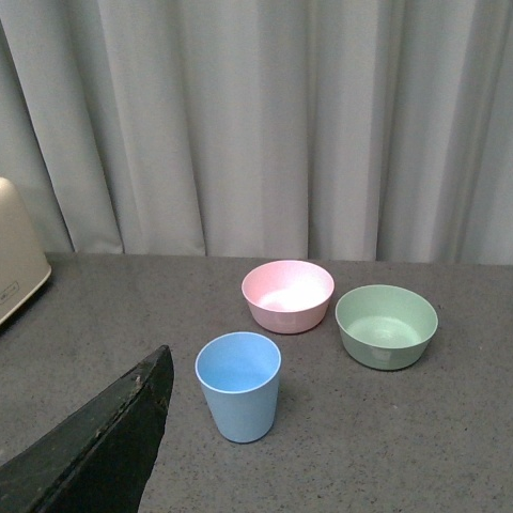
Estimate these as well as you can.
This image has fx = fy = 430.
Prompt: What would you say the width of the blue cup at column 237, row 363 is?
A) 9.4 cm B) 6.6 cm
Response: B) 6.6 cm

